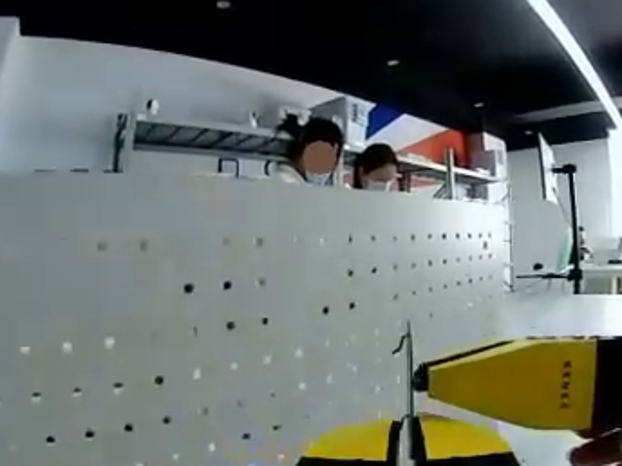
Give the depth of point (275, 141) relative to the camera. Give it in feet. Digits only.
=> 9.1
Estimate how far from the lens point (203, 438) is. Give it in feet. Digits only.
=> 0.7
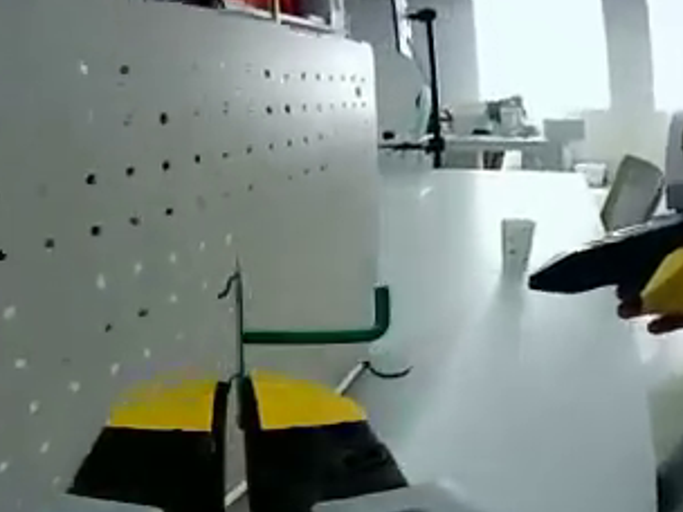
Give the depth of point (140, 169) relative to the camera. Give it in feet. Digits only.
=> 0.7
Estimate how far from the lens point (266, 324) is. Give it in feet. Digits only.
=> 1.2
